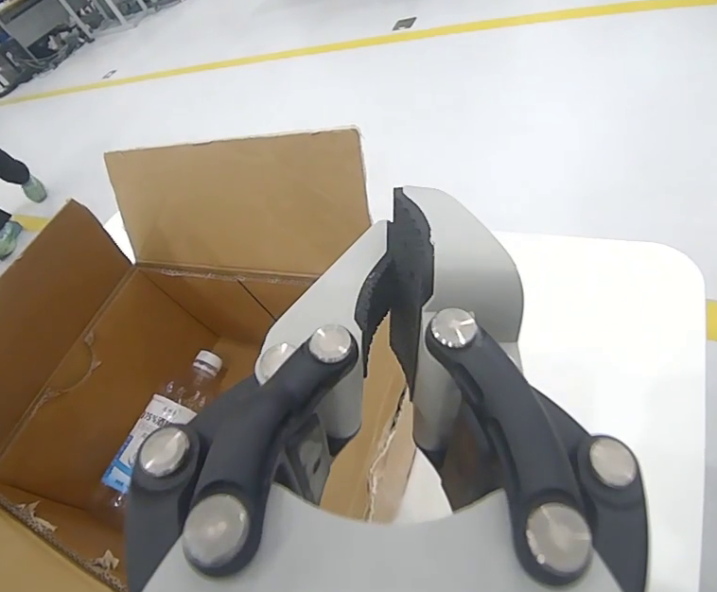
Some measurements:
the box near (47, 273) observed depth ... 0.43 m
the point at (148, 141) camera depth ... 2.49 m
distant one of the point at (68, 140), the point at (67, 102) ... the point at (67, 102)
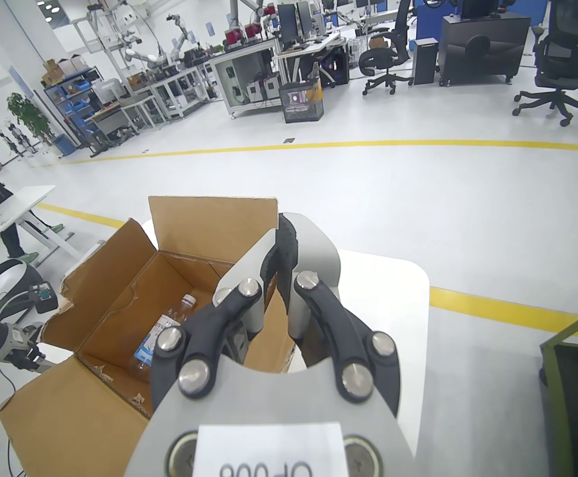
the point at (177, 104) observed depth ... 4.18 m
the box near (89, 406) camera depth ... 0.26 m
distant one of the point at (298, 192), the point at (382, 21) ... the point at (382, 21)
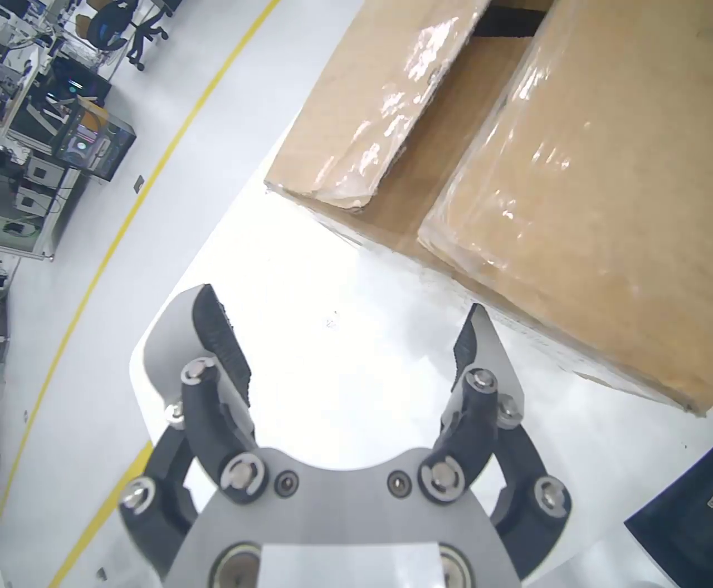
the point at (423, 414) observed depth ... 0.27 m
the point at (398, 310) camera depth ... 0.29 m
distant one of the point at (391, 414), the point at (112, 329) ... the point at (112, 329)
